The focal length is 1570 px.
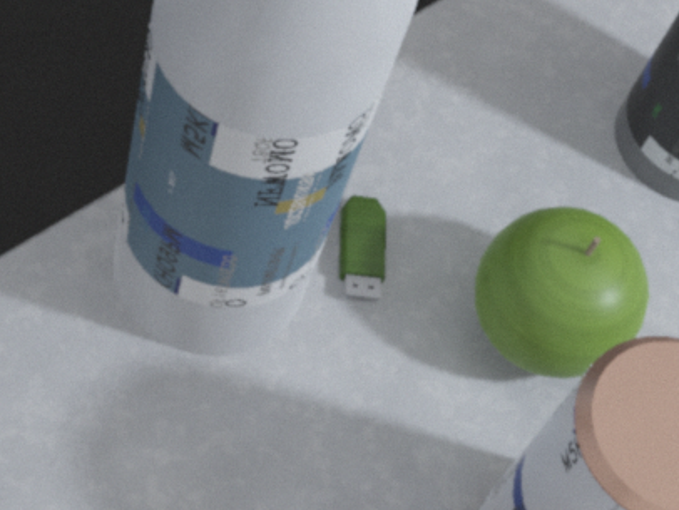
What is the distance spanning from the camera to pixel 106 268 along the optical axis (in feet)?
2.00

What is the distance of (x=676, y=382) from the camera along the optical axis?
1.612 ft

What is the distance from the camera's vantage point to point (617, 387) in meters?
0.49

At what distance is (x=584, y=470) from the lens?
1.569 feet

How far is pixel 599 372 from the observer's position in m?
0.49

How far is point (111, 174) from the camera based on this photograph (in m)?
1.18

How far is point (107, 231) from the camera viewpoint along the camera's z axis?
0.62 metres

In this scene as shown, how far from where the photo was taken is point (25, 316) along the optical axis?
0.59 metres

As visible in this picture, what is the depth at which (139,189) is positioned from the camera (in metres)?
0.54

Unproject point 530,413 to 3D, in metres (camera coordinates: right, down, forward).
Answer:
(0.075, 0.062, 0.615)
